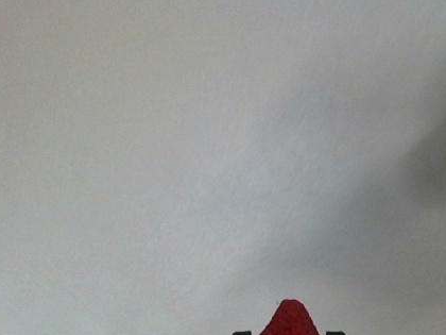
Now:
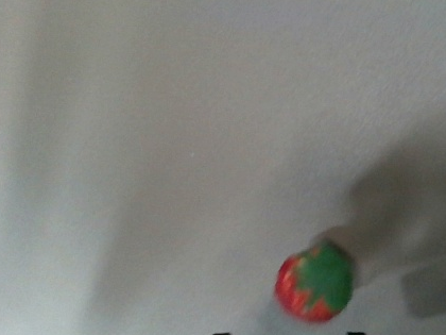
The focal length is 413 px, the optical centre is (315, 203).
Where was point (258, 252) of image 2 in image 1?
out of view
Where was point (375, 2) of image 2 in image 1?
[338, 294]
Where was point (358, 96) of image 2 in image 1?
[328, 325]
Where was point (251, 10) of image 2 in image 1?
[273, 279]
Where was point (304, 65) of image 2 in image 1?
hidden
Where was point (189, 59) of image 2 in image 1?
[234, 288]
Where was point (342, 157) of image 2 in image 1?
out of view
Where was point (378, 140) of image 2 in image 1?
out of view
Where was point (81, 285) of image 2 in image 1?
out of view
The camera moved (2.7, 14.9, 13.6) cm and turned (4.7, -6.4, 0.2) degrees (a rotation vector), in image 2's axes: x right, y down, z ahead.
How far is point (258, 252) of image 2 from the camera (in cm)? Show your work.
Same point in image 1: out of view, so can't triangulate
Estimated depth ~ 19.3 cm
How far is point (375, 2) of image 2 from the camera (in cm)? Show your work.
Same point in image 1: (338, 294)
Lens distortion: small
With the camera's turn undone = (338, 294) rotated by (-4.7, 6.4, -0.2) degrees = (386, 332)
Shift in y = 332 - 2 = 330 px
Pixels from centre = 332 - 203 = 129 px
Depth = (focal length * move down - pixels from centre * move ahead) / shift = (413 * 14.9 - 129 * 13.6) / 330 = (6153.7 - 1754.4) / 330 = 4399.3 / 330 = 13.3 cm
